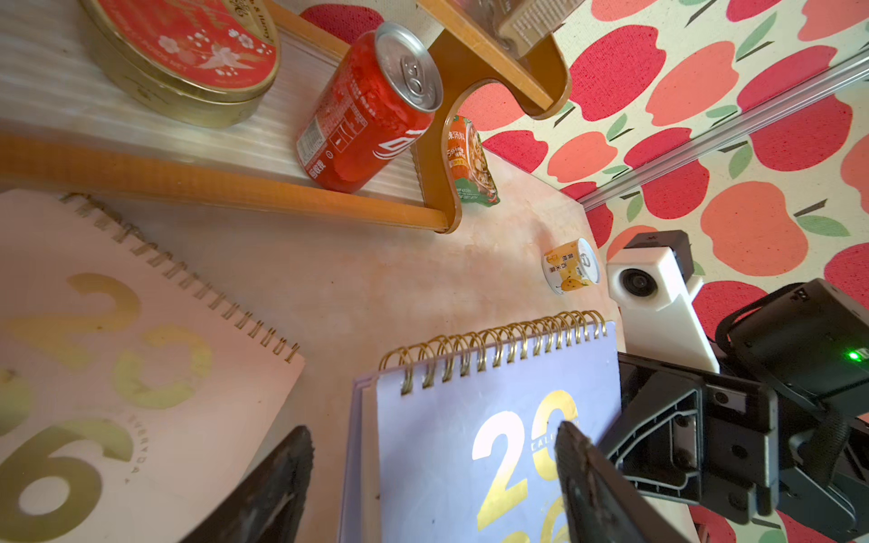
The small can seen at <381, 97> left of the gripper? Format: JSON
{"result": true}

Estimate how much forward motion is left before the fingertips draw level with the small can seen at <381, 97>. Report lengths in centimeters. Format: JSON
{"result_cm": 13.6}

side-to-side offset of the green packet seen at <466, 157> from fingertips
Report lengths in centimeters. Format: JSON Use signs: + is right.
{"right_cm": 4.8}

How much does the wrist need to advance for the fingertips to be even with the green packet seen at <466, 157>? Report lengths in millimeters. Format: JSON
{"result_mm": 341}

